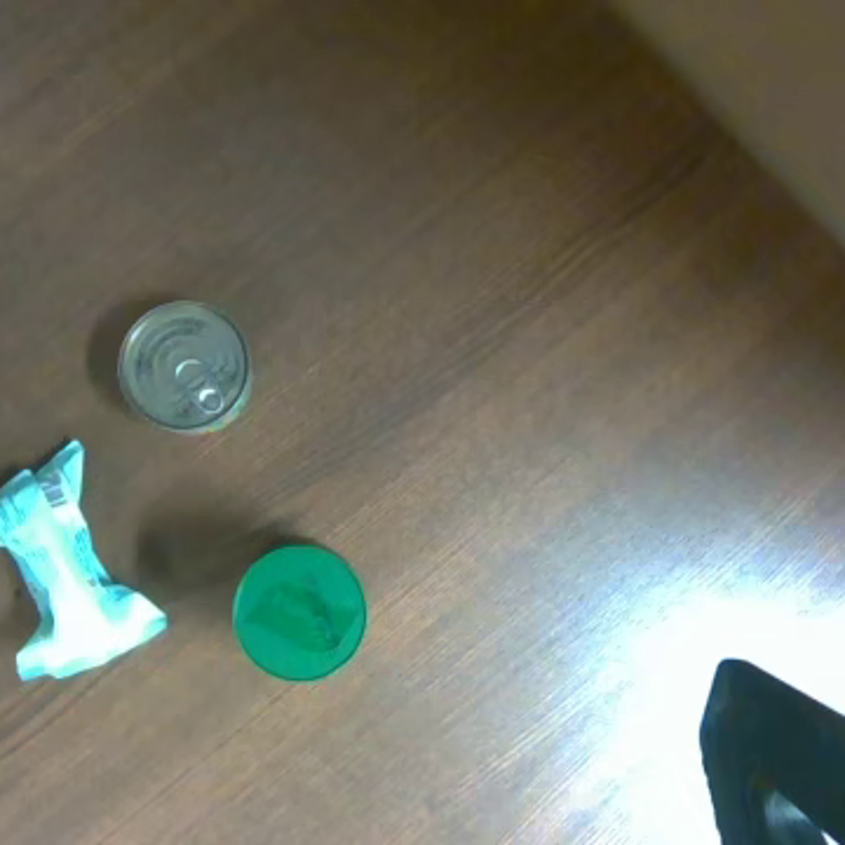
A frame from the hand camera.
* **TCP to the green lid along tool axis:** 23 cm
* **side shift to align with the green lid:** 1 cm left
